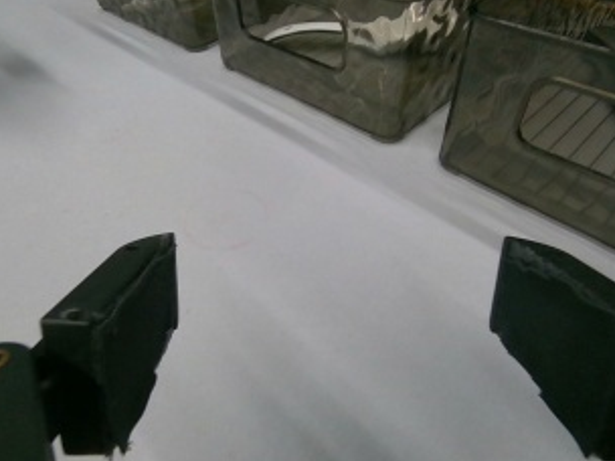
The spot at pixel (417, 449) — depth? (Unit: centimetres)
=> 13.6
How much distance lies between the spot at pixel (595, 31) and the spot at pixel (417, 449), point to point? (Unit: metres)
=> 0.322
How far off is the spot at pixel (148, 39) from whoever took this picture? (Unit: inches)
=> 13.7
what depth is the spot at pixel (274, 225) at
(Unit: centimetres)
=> 20.2
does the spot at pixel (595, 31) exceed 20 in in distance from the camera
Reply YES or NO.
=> NO
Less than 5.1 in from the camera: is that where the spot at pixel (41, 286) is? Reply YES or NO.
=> NO
